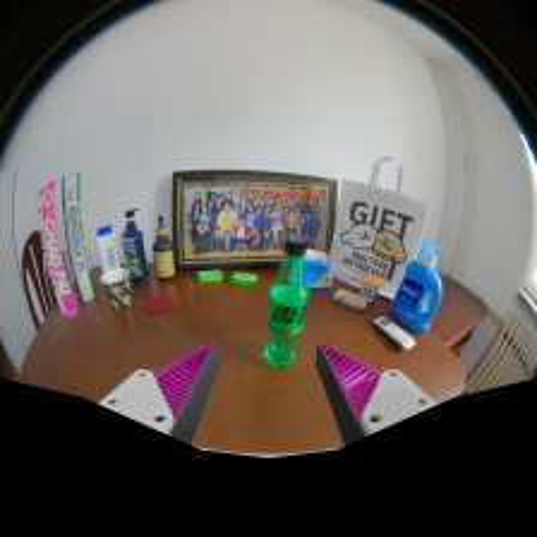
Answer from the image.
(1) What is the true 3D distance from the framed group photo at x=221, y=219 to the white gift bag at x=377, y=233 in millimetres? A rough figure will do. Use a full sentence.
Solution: In the real scene, the framed group photo at x=221, y=219 and the white gift bag at x=377, y=233 are separated by 525 millimeters, point to point.
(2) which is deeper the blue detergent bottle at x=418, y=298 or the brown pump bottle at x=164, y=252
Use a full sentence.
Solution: Between the brown pump bottle at x=164, y=252 and the blue detergent bottle at x=418, y=298, the one that lies farther from the camera is the brown pump bottle.
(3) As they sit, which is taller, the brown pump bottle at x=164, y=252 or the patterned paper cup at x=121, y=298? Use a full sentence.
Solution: Of the brown pump bottle at x=164, y=252 and the patterned paper cup at x=121, y=298, the brown pump bottle is taller.
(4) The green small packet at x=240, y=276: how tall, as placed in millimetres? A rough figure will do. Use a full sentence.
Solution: The green small packet at x=240, y=276 stands 24 millimeters high.
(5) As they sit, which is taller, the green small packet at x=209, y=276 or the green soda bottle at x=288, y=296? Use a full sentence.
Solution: Of the green small packet at x=209, y=276 and the green soda bottle at x=288, y=296, the green soda bottle is taller.
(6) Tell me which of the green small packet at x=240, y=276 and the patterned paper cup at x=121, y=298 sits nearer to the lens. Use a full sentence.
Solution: Depth-wise, of the green small packet at x=240, y=276 and the patterned paper cup at x=121, y=298, the nearer is the patterned paper cup.
